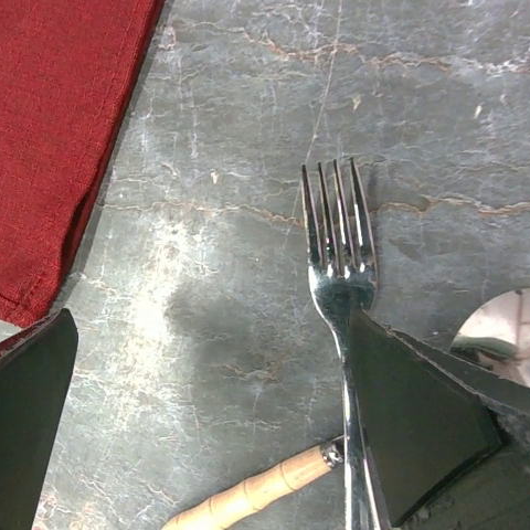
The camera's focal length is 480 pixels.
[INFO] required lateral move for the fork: right
